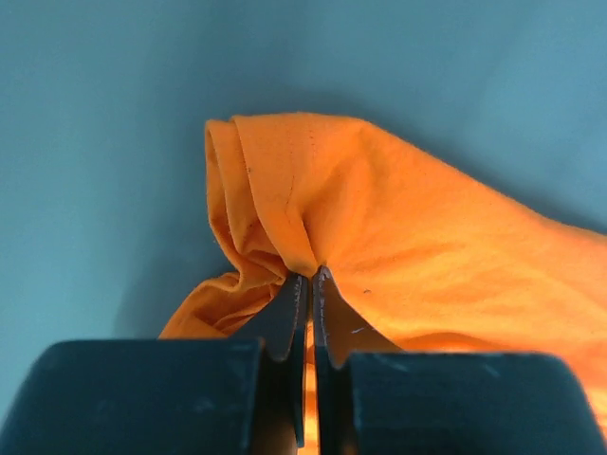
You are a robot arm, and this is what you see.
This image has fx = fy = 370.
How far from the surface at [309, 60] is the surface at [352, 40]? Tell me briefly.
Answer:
Around 0.014 metres, point to point.
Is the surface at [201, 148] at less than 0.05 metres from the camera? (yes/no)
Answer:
no
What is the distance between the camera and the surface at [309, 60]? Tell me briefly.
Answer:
0.115 metres.
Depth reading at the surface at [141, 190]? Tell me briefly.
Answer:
Maybe 0.128 metres.
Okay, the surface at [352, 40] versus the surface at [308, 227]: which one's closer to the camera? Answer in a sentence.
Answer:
It's the surface at [352, 40].
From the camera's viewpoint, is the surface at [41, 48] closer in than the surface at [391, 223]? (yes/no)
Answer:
yes
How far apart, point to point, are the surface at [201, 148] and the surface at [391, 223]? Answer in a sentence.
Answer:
I'd say 0.073 metres.
